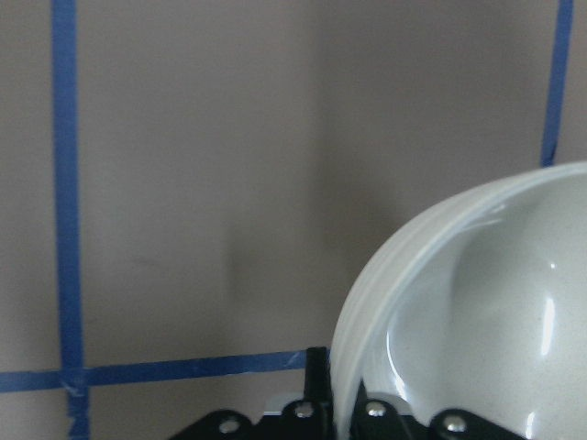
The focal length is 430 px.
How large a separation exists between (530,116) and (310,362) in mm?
188

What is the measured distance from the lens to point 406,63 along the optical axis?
0.716 ft

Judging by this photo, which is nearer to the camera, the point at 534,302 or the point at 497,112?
the point at 534,302

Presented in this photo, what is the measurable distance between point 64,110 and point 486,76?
0.211 m

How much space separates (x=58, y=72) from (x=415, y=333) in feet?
0.634

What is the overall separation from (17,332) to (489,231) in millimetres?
217

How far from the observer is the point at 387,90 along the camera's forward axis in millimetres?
218

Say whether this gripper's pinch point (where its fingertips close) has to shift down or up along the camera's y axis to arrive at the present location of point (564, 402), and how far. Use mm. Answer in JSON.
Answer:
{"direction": "down", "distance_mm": 20}

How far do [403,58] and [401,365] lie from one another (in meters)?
0.150

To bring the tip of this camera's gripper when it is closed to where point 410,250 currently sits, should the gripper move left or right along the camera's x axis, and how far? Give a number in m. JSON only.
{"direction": "right", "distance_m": 0.022}

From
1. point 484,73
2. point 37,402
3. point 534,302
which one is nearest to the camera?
point 534,302

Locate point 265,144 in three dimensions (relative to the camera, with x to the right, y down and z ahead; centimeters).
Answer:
(-1.5, -3.8, 21.0)

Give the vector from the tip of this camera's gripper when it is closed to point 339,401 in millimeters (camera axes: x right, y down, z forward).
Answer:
(0, -5, -36)

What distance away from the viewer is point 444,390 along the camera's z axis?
18.5 centimetres

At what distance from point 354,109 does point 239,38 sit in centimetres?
6.5

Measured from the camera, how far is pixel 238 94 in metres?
0.204

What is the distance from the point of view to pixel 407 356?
0.183 m

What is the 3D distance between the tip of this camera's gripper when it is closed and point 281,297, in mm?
68

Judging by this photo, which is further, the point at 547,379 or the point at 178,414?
the point at 178,414

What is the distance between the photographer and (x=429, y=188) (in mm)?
230

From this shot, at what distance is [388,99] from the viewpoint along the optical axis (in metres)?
0.219

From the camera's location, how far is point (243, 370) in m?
0.224

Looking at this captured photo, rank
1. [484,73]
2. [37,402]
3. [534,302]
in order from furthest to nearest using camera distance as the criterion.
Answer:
[484,73] > [37,402] > [534,302]

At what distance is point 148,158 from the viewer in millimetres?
201

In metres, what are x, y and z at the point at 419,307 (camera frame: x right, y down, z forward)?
(0.052, 0.036, 0.180)

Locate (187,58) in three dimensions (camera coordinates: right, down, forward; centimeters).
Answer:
(-5.0, -7.6, 19.8)
